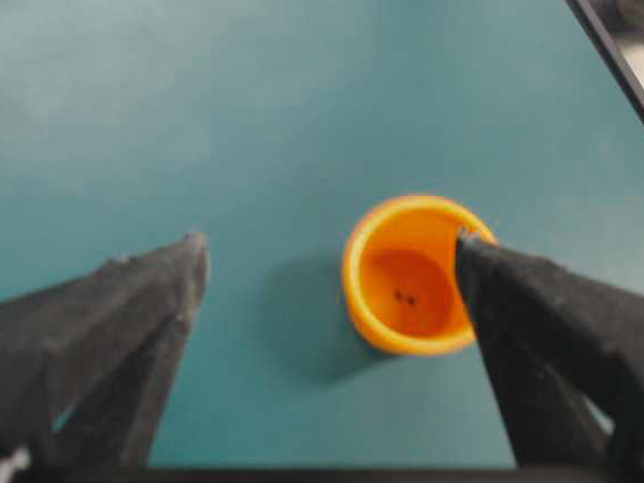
What depth would a depth sensor at the camera report for point (461,5) (inches)? Answer in a sentence.
=> Point (461,5) sits 15.1 inches from the camera.
Guess how far the cup located at (408,278) is from the lens. [inches] Answer in a sentence.
=> The z-distance from the camera to the cup located at (408,278) is 12.5 inches.
Estimate the camera's range to point (549,175). [inches] Answer in a sentence.
=> Point (549,175) is at a depth of 14.0 inches.
Tell me how far it is between the cup located at (408,278) and point (195,356). [inches] Answer in a sentence.
=> A straight line from the cup located at (408,278) to point (195,356) would be 3.9 inches long.
Estimate the real-world distance between point (177,42) and point (549,175). [inches] Answer in a sentence.
=> The distance separating point (177,42) and point (549,175) is roughly 7.9 inches.
distance point (489,191) and point (461,5)
[inches] Answer in a sentence.
=> The real-world distance between point (489,191) and point (461,5) is approximately 4.3 inches.
